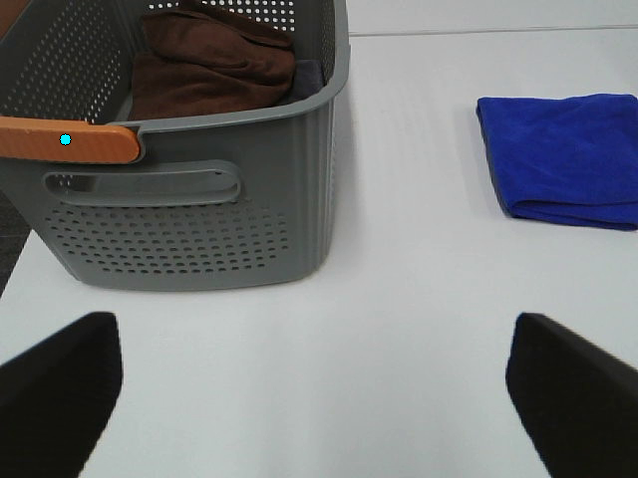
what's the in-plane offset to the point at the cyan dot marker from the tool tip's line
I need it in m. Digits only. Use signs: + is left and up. (0.133, 0.017)
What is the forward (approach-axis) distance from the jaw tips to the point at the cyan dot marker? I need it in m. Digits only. 0.164
